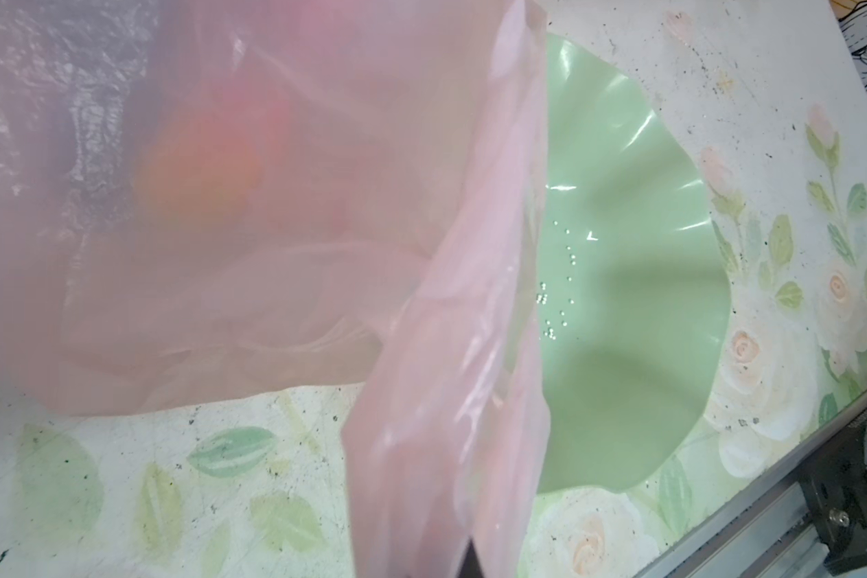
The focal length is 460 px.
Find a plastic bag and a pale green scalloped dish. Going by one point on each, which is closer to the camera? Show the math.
Plastic bag: at (69, 204), depth ~ 20.0 cm
Pale green scalloped dish: at (632, 279), depth ~ 29.8 cm
Depths: 20.0 < 29.8
Closer to the camera: plastic bag
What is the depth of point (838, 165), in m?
0.475
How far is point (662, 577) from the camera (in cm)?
29.1
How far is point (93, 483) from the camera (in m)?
0.194
